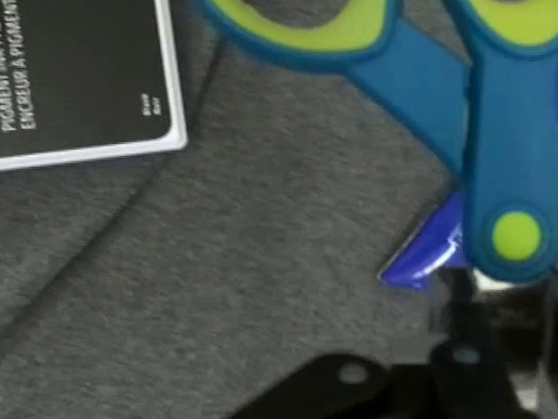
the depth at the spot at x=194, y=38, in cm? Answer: 33.0cm
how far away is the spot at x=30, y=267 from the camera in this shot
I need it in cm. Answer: 33.0cm
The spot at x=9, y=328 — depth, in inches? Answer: 13.0in
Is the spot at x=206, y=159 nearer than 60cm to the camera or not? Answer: yes
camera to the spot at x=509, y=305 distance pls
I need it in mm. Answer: 155mm
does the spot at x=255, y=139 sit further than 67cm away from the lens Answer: no
